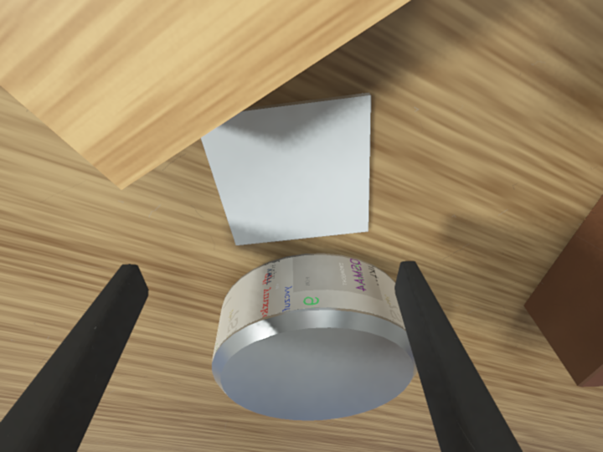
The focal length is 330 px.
- Estimate depth: the tile at (294, 169). (in millimeters)
- approximately 109 mm
- Estimate depth: the spot at (445, 116). (in millimeters)
- approximately 102 mm
- Estimate depth: the spot at (391, 43). (in millimeters)
- approximately 88 mm
- Estimate depth: the can at (312, 339). (in millimeters)
- approximately 114 mm
- Estimate depth: the spot at (595, 212). (in millimeters)
- approximately 124 mm
- Estimate depth: the spot at (38, 276). (in millimeters)
- approximately 140 mm
- Camera-to-spot at (390, 273) range (millimeters)?
- approximately 146 mm
- Range to the spot at (12, 367) (millimeters)?
- approximately 186 mm
